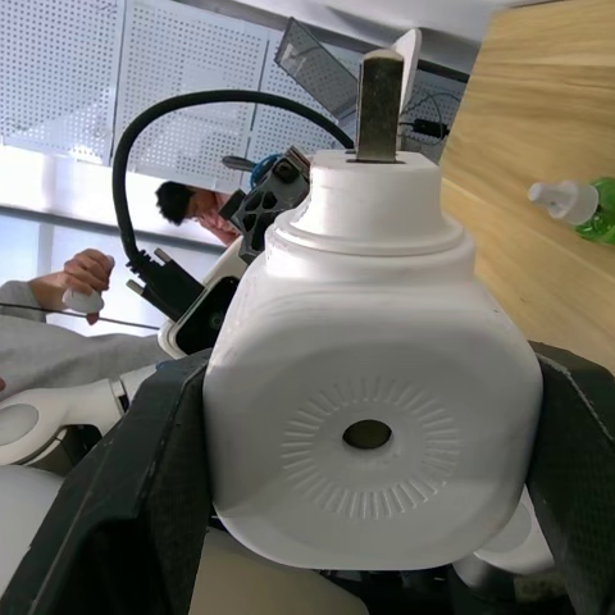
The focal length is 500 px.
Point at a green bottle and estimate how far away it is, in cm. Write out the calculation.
Location: (607, 210)
Opposite edges: (585, 237), (593, 182)
Size in the image = √((593 − 585)² + (237 − 182)²) = 56 px
Physical size ≈ 3.9 cm
Distance from the camera = focal length × physical size / size in the image = 500 × 3.9 / 56 = 34.8 cm
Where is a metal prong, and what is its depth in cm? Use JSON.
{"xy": [383, 105], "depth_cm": 7.8}
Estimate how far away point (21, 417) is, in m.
0.354
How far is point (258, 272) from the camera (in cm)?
9.3
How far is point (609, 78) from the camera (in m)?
0.387
